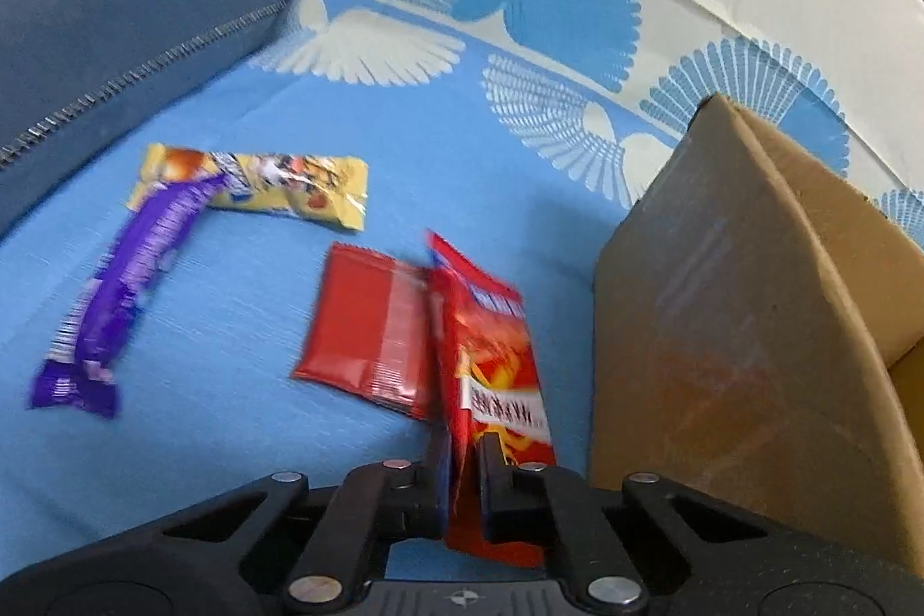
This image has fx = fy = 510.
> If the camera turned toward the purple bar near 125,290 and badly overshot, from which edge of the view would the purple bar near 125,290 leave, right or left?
right
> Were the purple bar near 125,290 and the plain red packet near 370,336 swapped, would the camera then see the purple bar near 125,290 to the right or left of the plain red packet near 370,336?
right
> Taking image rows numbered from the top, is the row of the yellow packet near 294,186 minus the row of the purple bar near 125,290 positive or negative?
negative
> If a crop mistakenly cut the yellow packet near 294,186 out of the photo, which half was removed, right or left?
left
